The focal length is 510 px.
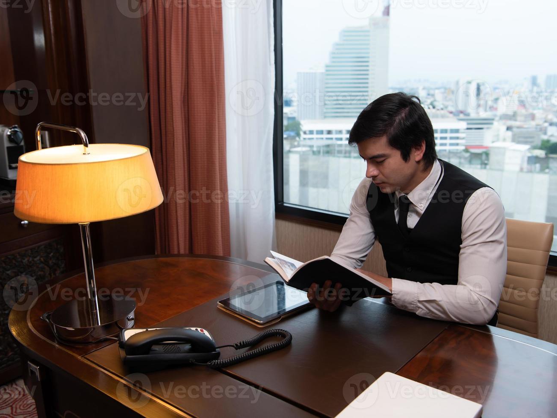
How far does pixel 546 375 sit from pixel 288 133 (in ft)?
6.93

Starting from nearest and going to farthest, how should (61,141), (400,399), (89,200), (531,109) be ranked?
(400,399) < (89,200) < (531,109) < (61,141)

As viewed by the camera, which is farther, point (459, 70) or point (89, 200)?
point (459, 70)

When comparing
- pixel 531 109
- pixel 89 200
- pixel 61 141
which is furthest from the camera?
pixel 61 141

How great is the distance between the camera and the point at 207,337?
1.22 metres

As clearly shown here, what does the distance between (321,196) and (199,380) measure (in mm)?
1880

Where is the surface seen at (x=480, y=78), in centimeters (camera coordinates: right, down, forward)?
(92, -59, 231)

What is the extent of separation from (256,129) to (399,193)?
1243 mm

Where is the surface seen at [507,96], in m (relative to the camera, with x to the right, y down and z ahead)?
(1.02, -0.50, 2.26)

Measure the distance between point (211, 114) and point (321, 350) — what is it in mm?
1851

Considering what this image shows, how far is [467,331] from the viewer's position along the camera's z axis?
1.34 meters

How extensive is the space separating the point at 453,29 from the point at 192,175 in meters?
1.57

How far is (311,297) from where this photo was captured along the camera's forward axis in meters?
1.48

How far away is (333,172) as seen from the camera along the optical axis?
2859 mm

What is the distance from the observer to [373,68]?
2.62m

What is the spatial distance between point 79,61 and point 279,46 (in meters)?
1.11

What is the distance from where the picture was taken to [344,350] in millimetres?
1248

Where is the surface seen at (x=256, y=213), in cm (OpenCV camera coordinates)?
(-13, 2, 290)

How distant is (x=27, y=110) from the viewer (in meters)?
2.72

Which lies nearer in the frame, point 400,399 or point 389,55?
point 400,399

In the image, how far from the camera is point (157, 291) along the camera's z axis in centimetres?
166

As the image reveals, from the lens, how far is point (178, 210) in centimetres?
296

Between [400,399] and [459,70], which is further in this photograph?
[459,70]
